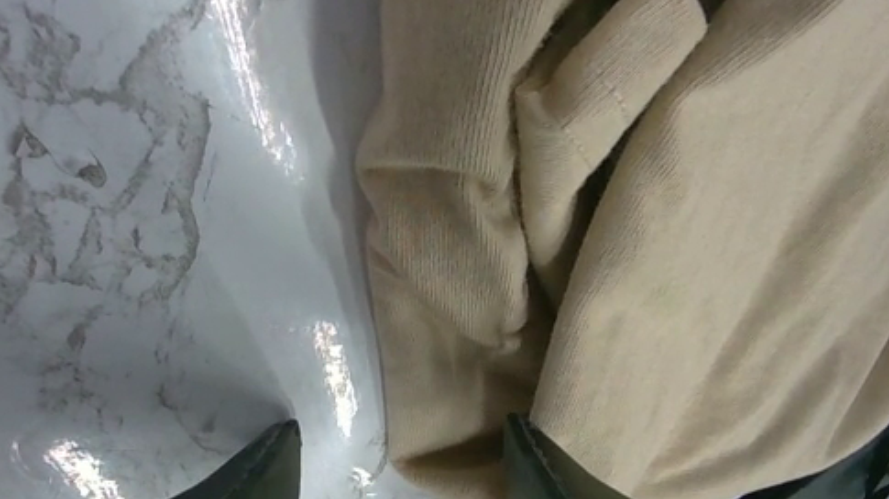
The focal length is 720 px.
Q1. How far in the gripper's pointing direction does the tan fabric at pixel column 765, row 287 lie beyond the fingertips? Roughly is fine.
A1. 4 cm forward.

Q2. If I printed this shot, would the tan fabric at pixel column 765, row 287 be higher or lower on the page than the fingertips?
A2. In the shot, the tan fabric at pixel column 765, row 287 appears higher than the fingertips.

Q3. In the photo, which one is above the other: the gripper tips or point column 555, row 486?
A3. In the photo, the gripper tips are above point column 555, row 486.

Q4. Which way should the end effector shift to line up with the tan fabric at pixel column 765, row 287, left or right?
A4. Pretty sure it's right.

